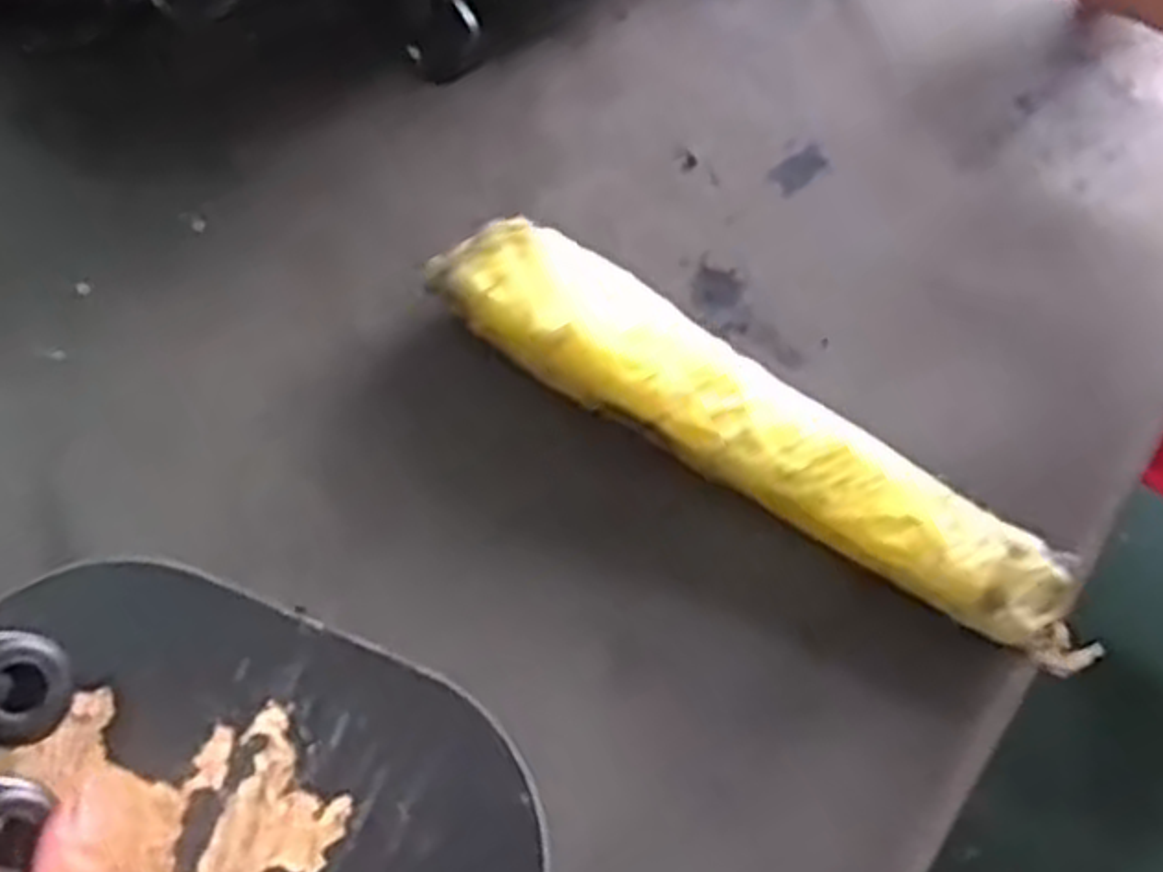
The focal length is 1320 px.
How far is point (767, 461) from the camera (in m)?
0.447
